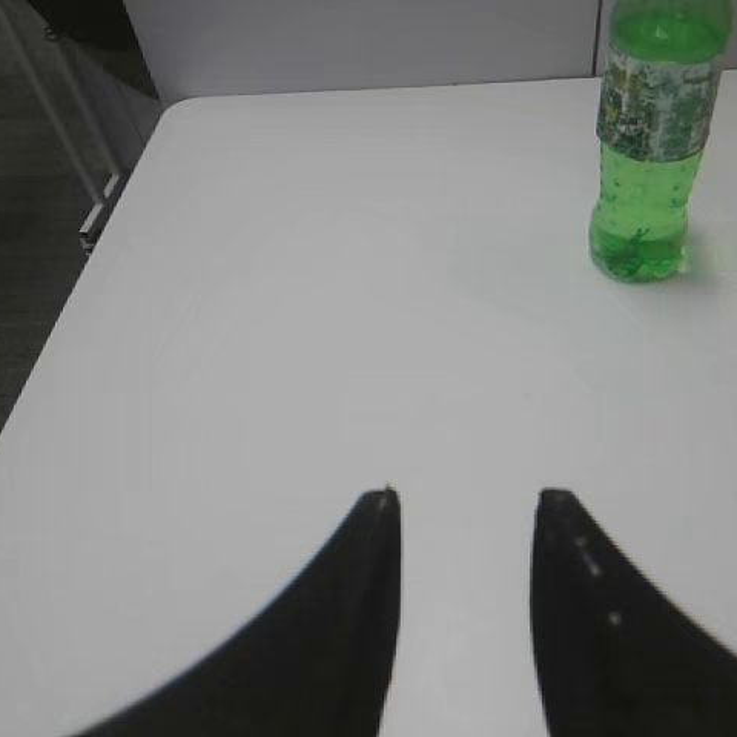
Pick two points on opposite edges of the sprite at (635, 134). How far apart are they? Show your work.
Real size ~ 5.7 cm
Edges: (597, 129), (703, 144)
Apparent size = sqrt((703 - 597)**2 + (144 - 129)**2) = 107 px
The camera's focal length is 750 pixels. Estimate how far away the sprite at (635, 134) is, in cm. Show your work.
Depth = focal length * real size / apparent size = 750 * 5.7 / 107 = 40.0 cm
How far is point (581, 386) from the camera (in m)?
0.420
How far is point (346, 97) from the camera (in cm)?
63.9
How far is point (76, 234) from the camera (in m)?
1.607
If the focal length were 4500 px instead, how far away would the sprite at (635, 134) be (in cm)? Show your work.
Depth = focal length * real size / apparent size = 4500 * 5.7 / 107 = 239.7 cm
